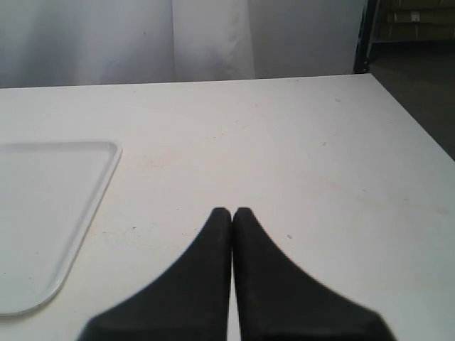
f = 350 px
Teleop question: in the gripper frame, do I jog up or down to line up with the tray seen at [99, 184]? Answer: It's down.
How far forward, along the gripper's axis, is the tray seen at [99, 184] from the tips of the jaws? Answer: Close to 29 cm.
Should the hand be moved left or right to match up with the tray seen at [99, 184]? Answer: It's left for the tray seen at [99, 184].
